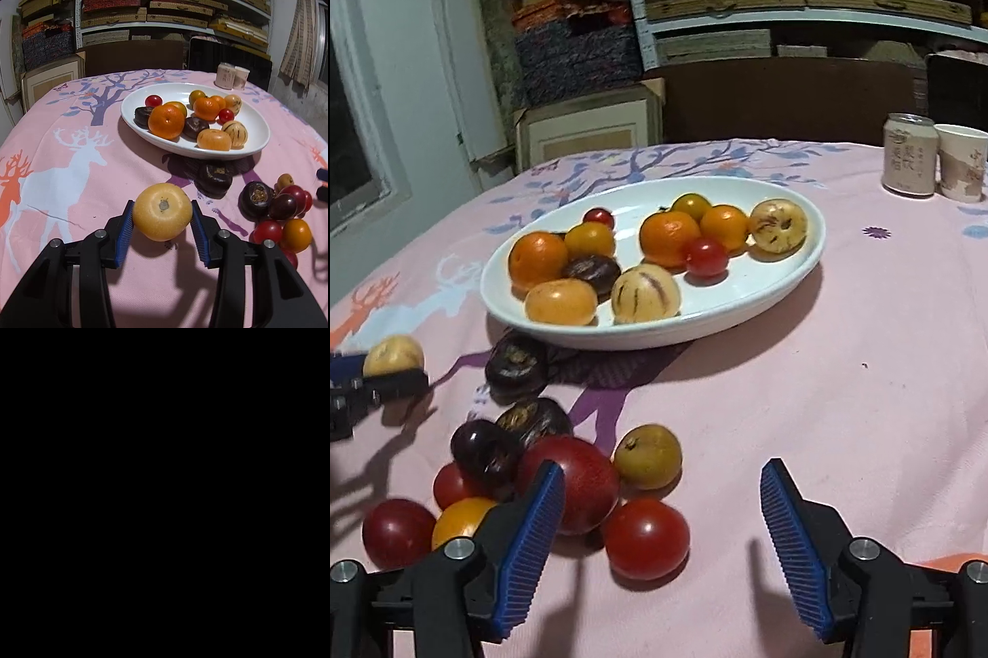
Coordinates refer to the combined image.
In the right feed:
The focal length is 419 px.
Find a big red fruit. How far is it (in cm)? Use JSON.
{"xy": [577, 484], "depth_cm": 14.3}
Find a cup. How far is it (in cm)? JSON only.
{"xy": [962, 162], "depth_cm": 33.6}
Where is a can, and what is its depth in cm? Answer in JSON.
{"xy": [908, 156], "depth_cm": 35.7}
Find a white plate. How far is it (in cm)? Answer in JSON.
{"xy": [798, 277], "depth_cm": 21.6}
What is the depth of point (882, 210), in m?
0.360
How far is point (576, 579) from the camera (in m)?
0.145
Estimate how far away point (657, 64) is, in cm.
119.7
